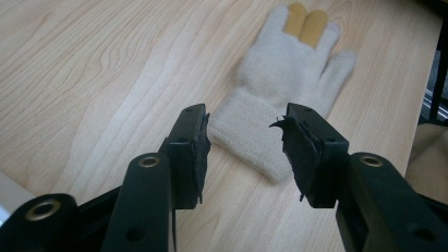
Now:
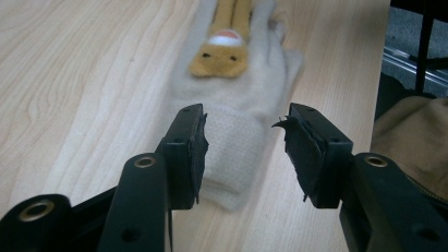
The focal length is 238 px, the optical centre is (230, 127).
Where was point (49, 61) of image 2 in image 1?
[124, 21]
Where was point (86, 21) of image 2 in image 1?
out of view
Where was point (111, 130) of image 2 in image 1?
[172, 90]
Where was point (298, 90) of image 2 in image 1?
[346, 88]
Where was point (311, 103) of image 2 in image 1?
[357, 102]
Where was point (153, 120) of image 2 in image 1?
[210, 89]
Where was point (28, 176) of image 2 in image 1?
[94, 115]
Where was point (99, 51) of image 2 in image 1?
[169, 21]
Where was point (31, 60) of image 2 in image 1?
[108, 17]
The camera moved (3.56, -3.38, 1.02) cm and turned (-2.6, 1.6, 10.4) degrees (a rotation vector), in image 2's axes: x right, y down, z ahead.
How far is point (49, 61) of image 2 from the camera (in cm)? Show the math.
In image 1: (124, 21)
Lens distortion: small
Corrected for the turn = (124, 21) rotated by (2.6, -1.6, -10.4) degrees = (95, 29)
Shift in x = 95 - 49 = 46 px
Pixels from centre = 95 - 230 = -135 px
Depth = (focal length · move right - pixels from centre · move ahead) / shift = (238 · 3.56 - (-135) · 1.02) / 46 = (847.28 - (-137.7)) / 46 = 984.98 / 46 = 21.4 cm
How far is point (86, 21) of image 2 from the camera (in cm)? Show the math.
In image 1: out of view, so can't triangulate
Depth ≈ 23.3 cm
